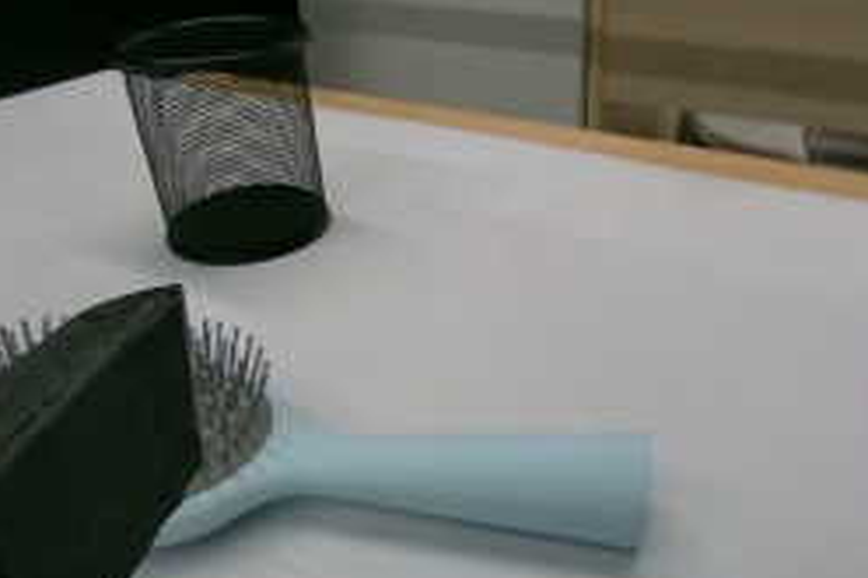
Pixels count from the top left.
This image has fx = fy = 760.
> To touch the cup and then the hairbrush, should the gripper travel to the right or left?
right
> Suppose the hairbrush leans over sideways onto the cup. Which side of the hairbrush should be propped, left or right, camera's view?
left
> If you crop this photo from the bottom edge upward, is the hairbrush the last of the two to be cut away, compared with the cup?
no
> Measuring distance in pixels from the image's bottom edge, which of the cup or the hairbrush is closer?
the hairbrush
